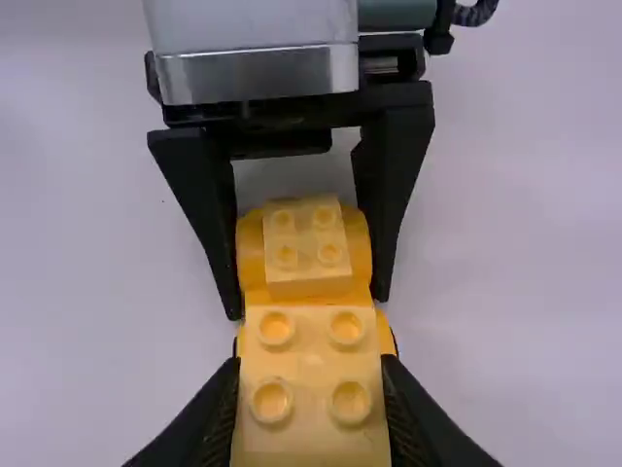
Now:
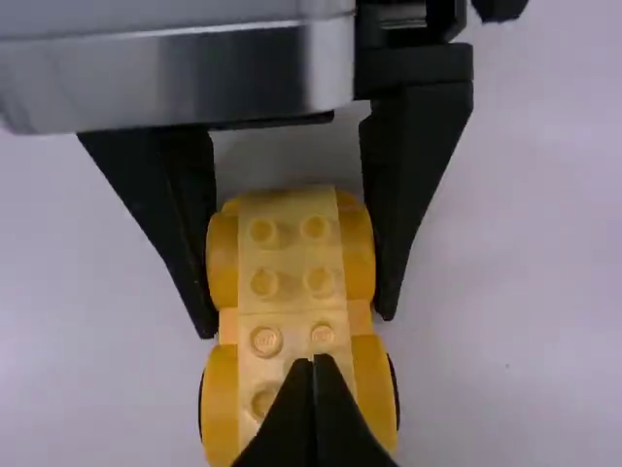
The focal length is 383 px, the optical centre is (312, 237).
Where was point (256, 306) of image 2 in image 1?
moved
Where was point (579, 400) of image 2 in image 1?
[516, 375]
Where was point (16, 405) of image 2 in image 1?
[31, 377]
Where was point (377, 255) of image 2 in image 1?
moved
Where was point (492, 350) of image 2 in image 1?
[443, 335]
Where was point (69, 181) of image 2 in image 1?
[91, 197]
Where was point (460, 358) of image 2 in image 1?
[416, 341]
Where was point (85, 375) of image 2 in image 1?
[93, 352]
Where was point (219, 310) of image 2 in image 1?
moved
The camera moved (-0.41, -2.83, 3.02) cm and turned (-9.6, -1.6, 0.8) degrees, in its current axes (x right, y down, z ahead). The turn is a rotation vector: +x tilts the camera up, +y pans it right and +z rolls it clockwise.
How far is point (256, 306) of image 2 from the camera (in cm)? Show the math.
Same point in image 1: it moved, so can't triangulate
Estimated depth ≈ 11.0 cm
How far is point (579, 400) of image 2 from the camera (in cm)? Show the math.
Same point in image 1: (516, 375)
Lens distortion: small
With the camera's turn undone = (516, 375) rotated by (9.6, 1.6, -0.8) degrees = (522, 305)
Shift in y = 305 - 400 = -95 px
Pixels from centre = 305 - 237 = 68 px
Depth = (focal length · move down - pixels from centre · move ahead) / shift = (383 · (-2.83) - 68 · 3.02) / (-95) = (-1083.89 - 205.36) / (-95) = -1289.25 / (-95) = 13.6 cm
